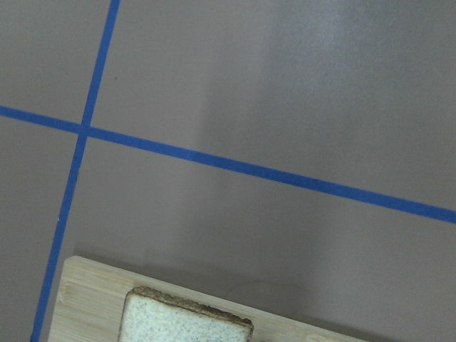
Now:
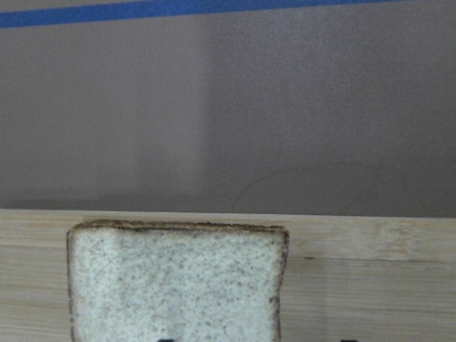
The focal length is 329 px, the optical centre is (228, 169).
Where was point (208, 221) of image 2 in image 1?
[209, 305]
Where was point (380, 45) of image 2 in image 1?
[335, 222]
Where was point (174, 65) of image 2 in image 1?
[209, 196]
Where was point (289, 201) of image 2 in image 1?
[260, 300]
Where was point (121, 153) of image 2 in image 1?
[163, 242]
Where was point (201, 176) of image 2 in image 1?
[211, 270]
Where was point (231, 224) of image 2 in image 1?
[222, 311]
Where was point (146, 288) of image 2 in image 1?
[165, 337]
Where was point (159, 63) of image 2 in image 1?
[200, 192]
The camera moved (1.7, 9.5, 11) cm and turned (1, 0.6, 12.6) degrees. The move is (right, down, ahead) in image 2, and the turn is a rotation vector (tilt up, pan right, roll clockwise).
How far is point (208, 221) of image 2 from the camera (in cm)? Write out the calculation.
Match in image 1: (209, 305)
Lens distortion: small
Without the rotation = (209, 305) rotated by (-1, -0.6, -12.6) degrees = (236, 313)
Disparity in y = 313 - 221 = 92 px
Pixels from centre = 313 - 169 = 144 px
Depth = (focal length * move down - pixels from centre * move ahead) / disparity = (329 * 9.5 - 144 * 11) / 92 = (3125.5 - 1584) / 92 = 1541.5 / 92 = 16.8 cm
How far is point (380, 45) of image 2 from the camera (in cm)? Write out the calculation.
Match in image 1: (335, 222)
Lens distortion: small
Without the rotation = (335, 222) rotated by (-1, -0.6, -12.6) degrees = (341, 203)
Disparity in y = 203 - 45 = 158 px
Pixels from centre = 203 - 169 = 34 px
Depth = (focal length * move down - pixels from centre * move ahead) / disparity = (329 * 9.5 - 34 * 11) / 158 = (3125.5 - 374) / 158 = 2751.5 / 158 = 17.4 cm
